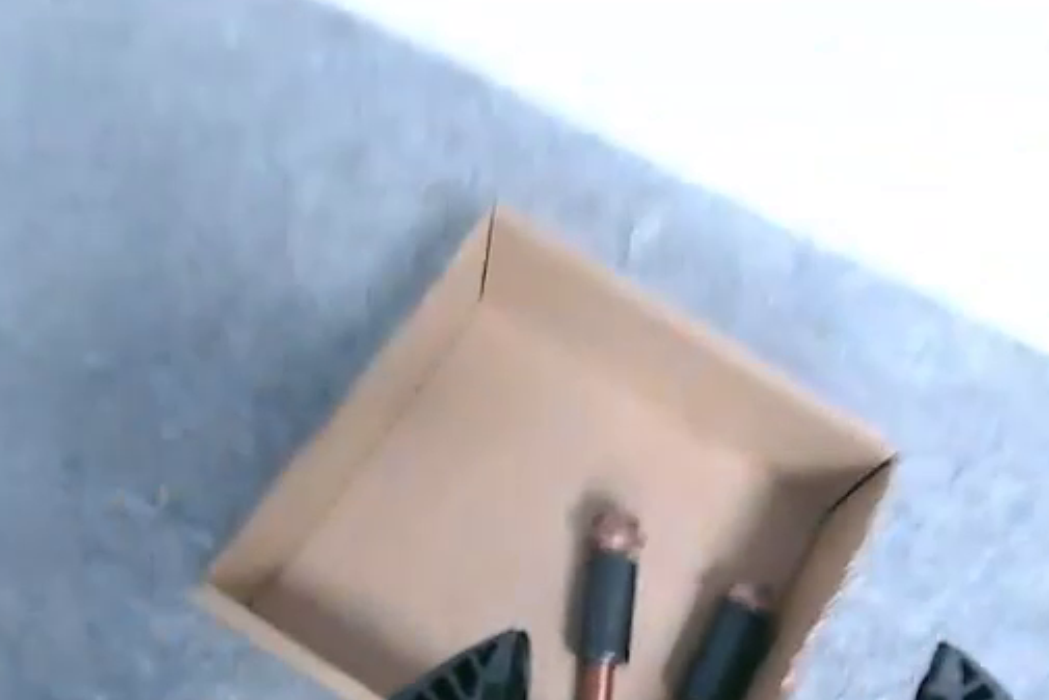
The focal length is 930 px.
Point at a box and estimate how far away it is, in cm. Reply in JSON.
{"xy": [439, 474], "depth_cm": 31.8}
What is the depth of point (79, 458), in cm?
30.4
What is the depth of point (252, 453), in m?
0.313
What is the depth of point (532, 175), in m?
0.368
